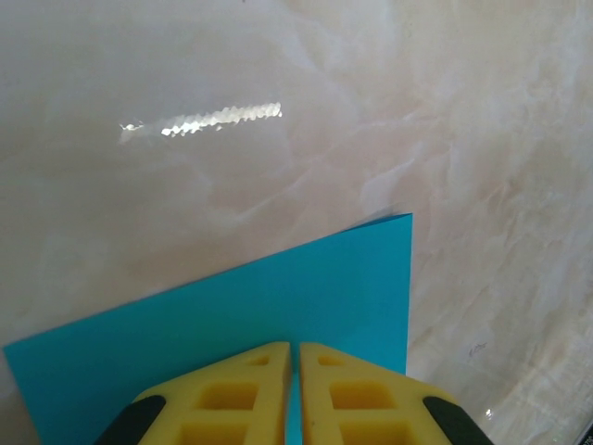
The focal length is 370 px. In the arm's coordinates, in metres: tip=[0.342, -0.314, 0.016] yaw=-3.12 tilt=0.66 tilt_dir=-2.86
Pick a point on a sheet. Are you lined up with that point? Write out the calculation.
Sheet: at (323, 287)
Going straight down, the gripper lands at: (292, 357)
Error right in the image ≈ 0.009 m
Error up in the image ≈ 0.018 m
Image right, in the arm's axes = (cos(yaw), sin(yaw)) = (cos(-3.12), sin(-3.12)) = (-1.000, -0.022)
Image up, in the arm's axes = (-sin(yaw), cos(yaw)) = (0.022, -1.000)
Move = error right × image right + error up × image up = 0.009 × (-1.000, -0.022) + 0.018 × (0.022, -1.000) = (-0.009, -0.018) m
New position = tip + move = (0.342, -0.314) + (-0.009, -0.018) = (0.333, -0.332) m
Distance to move = √((-0.009)² + (-0.018)²) = 0.02012 m
Lined up (within 0.02 m)? 0.02012 ≥ 0.02, so no
